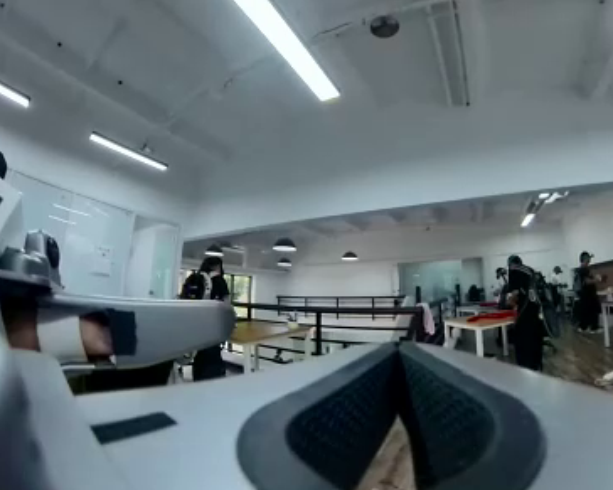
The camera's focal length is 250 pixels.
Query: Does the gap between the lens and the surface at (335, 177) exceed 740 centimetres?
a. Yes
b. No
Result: b. No
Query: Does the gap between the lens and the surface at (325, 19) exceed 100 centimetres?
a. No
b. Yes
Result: b. Yes
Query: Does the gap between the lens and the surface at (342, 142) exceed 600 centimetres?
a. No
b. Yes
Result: a. No
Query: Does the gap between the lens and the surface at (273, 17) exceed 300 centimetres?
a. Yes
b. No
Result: b. No
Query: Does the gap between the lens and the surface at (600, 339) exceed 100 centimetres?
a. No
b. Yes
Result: b. Yes
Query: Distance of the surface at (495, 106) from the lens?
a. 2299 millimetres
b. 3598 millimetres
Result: a. 2299 millimetres
